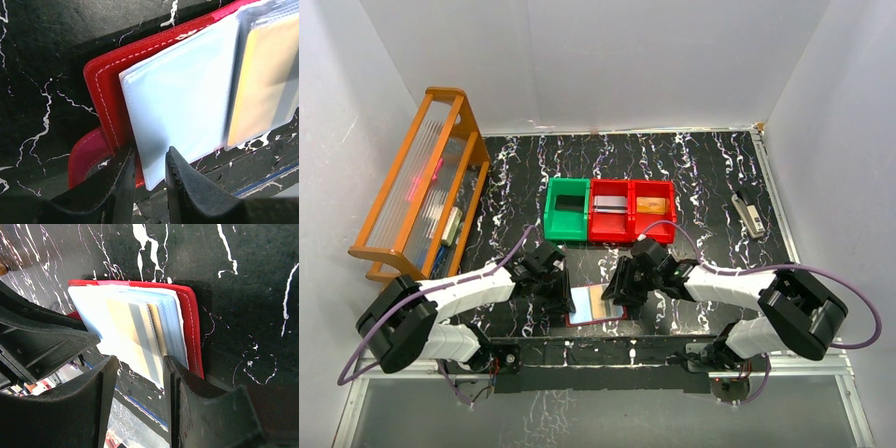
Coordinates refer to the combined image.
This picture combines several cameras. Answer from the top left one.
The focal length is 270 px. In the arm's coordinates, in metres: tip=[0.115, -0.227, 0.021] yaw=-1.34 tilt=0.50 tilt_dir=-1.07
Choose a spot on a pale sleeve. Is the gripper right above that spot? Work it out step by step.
Pale sleeve: at (179, 93)
Where the gripper would land: (150, 150)
Gap right in the picture ~ 0.014 m
Gap up in the picture ~ 0.038 m
Picture right, in the arm's axes = (cos(yaw), sin(yaw)) = (cos(-1.34), sin(-1.34)) = (0.229, -0.973)
Picture up, in the arm's axes = (-sin(yaw), cos(yaw)) = (0.973, 0.229)
Move = gap right * picture right + gap up * picture up = 0.014 * (0.229, -0.973) + 0.038 * (0.973, 0.229) = (0.040, -0.005) m
New position = tip + move = (0.115, -0.227) + (0.040, -0.005) = (0.155, -0.232) m
Distance to move = sqrt(0.040**2 + (-0.005)**2) = 0.040 m
Lined up (within 0.02 m)? 0.040 >= 0.02, so no
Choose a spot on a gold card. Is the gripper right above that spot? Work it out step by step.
Gold card: at (269, 73)
Where the gripper would land: (150, 150)
Gap right in the picture ~ 0.070 m
Gap up in the picture ~ 0.033 m
Picture right, in the arm's axes = (cos(yaw), sin(yaw)) = (cos(-1.34), sin(-1.34)) = (0.229, -0.973)
Picture up, in the arm's axes = (-sin(yaw), cos(yaw)) = (0.973, 0.229)
Move = gap right * picture right + gap up * picture up = 0.070 * (0.229, -0.973) + 0.033 * (0.973, 0.229) = (0.048, -0.061) m
New position = tip + move = (0.115, -0.227) + (0.048, -0.061) = (0.163, -0.288) m
Distance to move = sqrt(0.048**2 + (-0.061)**2) = 0.078 m
Lined up (within 0.02 m)? 0.078 >= 0.02, so no
